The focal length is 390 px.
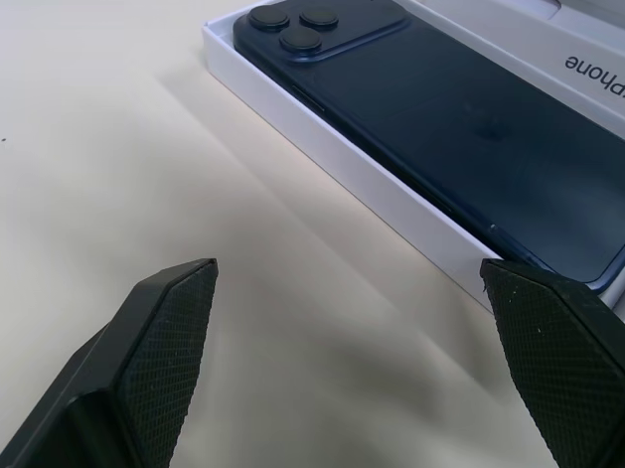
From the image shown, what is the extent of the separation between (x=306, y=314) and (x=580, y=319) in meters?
0.07

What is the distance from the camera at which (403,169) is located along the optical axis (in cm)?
11.4

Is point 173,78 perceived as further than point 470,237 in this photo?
Yes

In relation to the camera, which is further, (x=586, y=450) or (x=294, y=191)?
(x=294, y=191)

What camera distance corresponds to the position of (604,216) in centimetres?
10.9

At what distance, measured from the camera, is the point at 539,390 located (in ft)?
0.25

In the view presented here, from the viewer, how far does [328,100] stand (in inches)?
4.99

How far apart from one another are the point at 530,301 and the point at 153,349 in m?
0.07

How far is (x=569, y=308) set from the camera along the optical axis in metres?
0.07

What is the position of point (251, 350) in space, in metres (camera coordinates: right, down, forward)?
(-0.015, 0.030, 0.101)

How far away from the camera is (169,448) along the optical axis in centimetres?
7.1

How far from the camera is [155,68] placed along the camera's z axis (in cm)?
16.3

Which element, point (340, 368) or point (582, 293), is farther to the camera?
point (340, 368)

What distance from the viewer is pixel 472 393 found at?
10.1 centimetres

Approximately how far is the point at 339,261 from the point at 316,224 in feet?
0.05

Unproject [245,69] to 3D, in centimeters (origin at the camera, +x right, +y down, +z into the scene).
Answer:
(-2.4, -6.0, 14.2)

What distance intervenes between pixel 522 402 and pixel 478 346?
17 millimetres
